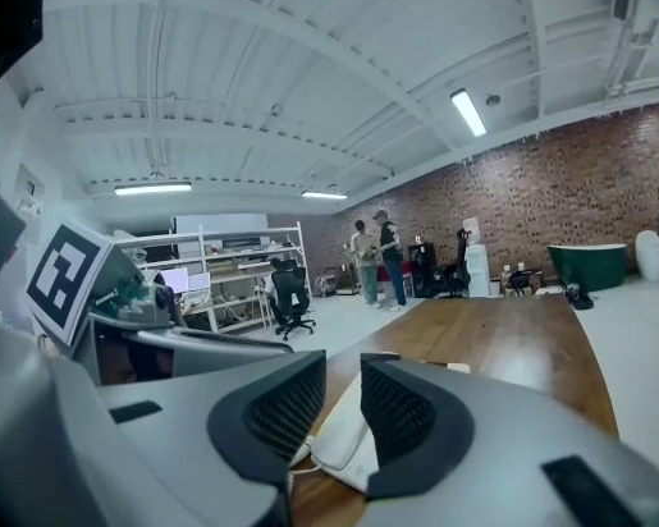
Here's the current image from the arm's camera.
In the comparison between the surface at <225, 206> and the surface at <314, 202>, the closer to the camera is the surface at <225, 206>.
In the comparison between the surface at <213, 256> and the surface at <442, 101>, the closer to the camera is the surface at <442, 101>.
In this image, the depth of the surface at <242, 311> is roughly 3.55 metres.
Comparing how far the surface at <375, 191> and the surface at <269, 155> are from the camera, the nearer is the surface at <269, 155>.
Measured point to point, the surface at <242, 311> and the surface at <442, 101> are 4.65 metres apart.
